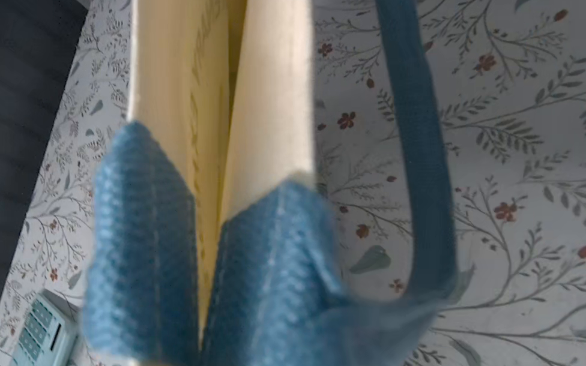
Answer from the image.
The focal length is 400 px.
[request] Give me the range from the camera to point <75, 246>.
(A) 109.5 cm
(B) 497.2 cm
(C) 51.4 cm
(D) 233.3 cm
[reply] (C) 51.4 cm
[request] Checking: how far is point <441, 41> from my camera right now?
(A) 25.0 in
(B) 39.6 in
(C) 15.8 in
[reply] (C) 15.8 in
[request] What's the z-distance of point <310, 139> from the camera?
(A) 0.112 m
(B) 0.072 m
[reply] (B) 0.072 m
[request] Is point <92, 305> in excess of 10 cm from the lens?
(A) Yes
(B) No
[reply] (B) No
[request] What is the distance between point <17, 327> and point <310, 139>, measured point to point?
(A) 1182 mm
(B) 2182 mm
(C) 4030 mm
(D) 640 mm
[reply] (D) 640 mm
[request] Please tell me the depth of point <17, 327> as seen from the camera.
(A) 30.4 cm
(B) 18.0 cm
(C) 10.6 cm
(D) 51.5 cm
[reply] (D) 51.5 cm
